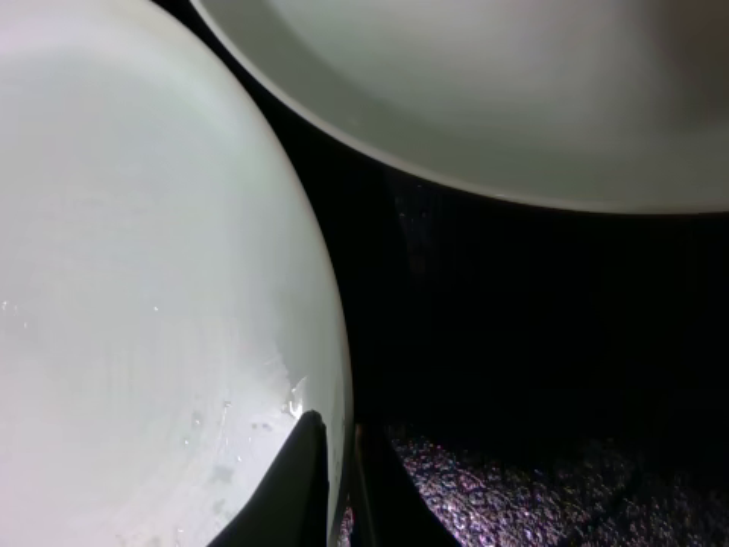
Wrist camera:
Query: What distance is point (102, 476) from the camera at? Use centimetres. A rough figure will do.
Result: ~12 cm
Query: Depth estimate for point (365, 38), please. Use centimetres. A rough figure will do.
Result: ~10 cm
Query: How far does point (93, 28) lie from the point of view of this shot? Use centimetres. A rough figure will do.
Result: ~12 cm
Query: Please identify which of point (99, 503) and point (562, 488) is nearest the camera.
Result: point (562, 488)
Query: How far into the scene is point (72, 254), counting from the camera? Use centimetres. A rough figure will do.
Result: ~12 cm
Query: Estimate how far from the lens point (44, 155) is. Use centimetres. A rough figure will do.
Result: ~12 cm
